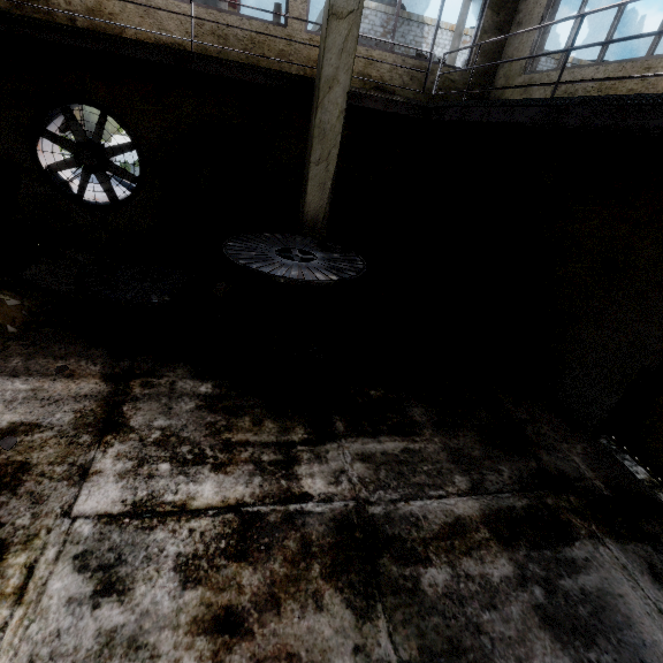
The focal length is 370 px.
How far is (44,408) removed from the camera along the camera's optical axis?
4.38 meters

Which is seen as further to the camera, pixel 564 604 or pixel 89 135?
pixel 89 135

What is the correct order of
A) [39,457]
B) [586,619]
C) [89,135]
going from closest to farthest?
[586,619] < [39,457] < [89,135]

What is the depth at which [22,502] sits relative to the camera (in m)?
3.36

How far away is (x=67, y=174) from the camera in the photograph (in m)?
8.62

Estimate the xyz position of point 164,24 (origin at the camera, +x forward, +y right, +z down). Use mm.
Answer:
(7117, -3197, -5815)

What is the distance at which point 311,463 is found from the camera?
434cm

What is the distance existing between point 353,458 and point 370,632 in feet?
5.91

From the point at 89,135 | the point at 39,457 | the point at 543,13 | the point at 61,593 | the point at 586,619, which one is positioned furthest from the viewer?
the point at 89,135

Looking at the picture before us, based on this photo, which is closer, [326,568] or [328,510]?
[326,568]

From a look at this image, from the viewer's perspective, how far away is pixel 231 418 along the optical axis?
476 cm

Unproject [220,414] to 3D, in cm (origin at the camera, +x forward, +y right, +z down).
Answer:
(478, -146, 111)

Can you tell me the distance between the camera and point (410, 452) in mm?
4761

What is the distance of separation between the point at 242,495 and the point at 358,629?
161 cm

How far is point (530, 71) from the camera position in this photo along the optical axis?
25.2ft

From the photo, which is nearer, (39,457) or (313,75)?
(39,457)

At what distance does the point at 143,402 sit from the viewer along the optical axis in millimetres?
4742

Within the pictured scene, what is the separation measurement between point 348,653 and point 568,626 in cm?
203

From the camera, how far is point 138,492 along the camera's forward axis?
12.0 ft

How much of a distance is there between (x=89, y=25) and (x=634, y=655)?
11673 millimetres

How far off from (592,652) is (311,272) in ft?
15.3

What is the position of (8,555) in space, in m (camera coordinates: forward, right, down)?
(2.97, -2.68, 1.86)

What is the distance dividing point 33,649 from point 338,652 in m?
2.18
